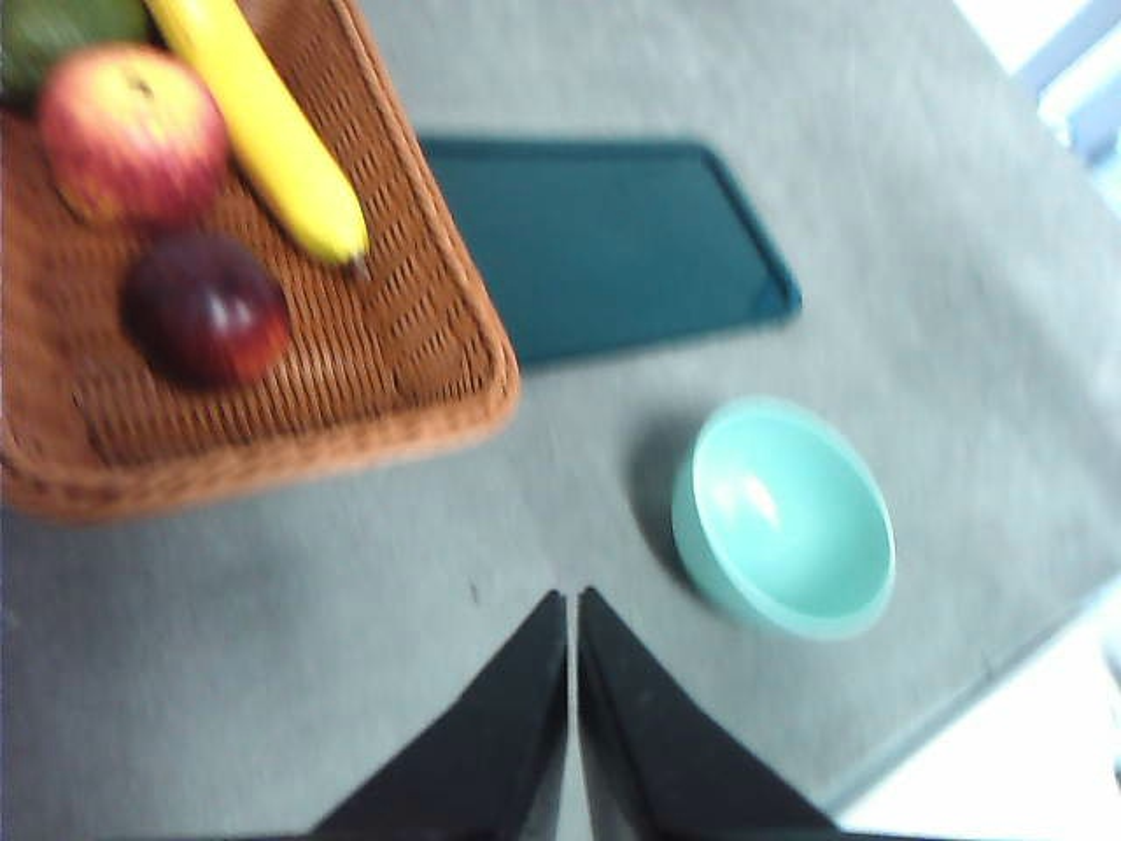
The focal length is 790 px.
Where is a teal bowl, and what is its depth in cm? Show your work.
Position in the image: (783, 515)
Edge pixels: (673, 485), (894, 547)
Span in pixels = sqrt((894 - 673)^2 + (547 - 485)^2) = 230 px
Physical span: about 12.2 cm
Distance = focal length * physical span / span in pixels = 790 * 12.2 / 230 = 41.9 cm
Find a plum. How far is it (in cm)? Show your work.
Position in the image: (207, 310)
Edge pixels: (151, 361), (258, 263)
Span in pixels = sqrt((258 - 151)^2 + (361 - 263)^2) = 145 px
Physical span: about 5.6 cm
Distance = focal length * physical span / span in pixels = 790 * 5.6 / 145 = 30.5 cm
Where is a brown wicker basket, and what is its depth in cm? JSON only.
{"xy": [405, 375], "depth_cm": 37.8}
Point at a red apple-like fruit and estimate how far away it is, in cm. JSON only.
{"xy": [132, 134], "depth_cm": 30.6}
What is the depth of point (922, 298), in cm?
63.9
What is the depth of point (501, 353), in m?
0.344
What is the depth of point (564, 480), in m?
0.409
